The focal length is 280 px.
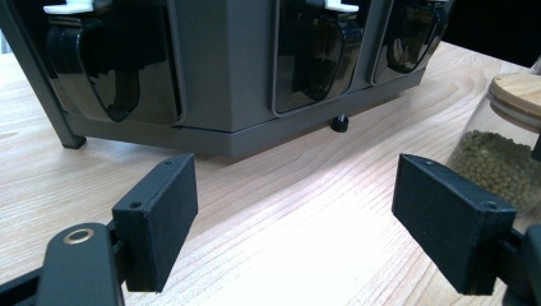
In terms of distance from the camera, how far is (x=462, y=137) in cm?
19.4

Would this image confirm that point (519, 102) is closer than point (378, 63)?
Yes

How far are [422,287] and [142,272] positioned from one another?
5.63 inches

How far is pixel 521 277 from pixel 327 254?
0.343 ft

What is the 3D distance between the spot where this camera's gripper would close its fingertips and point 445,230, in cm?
5.6

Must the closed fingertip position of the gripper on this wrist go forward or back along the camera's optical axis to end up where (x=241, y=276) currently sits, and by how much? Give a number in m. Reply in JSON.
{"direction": "forward", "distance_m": 0.031}

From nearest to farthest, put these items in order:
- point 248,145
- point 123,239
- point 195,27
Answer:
point 123,239 < point 195,27 < point 248,145

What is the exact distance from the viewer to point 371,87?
25.6cm

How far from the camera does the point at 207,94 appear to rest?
0.17m

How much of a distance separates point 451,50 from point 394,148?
1.196ft

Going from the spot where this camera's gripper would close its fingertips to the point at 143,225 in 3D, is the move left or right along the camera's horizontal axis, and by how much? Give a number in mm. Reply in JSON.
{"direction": "left", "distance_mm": 40}

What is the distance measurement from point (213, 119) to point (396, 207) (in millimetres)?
119

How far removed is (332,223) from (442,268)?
0.10 meters

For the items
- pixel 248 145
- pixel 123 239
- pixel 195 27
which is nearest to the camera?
pixel 123 239

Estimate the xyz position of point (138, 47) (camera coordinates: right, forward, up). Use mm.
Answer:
(-70, 147, 56)

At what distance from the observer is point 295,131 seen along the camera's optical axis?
0.724 feet

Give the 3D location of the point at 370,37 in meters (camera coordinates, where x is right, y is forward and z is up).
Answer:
(0.080, 0.219, 0.092)

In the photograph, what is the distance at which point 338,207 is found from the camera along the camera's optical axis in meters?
0.19

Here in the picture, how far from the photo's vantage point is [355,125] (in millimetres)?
269

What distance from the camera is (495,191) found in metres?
0.18

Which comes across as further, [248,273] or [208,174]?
[208,174]

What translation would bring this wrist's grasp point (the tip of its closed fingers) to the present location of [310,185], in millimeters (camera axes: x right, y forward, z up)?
(20, 88, -16)

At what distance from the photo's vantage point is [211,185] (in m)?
0.19

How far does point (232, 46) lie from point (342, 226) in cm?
12.5

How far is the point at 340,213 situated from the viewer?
18.3 centimetres

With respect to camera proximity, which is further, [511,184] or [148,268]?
[511,184]

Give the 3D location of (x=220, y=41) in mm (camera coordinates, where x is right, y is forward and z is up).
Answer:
(-27, 148, 60)
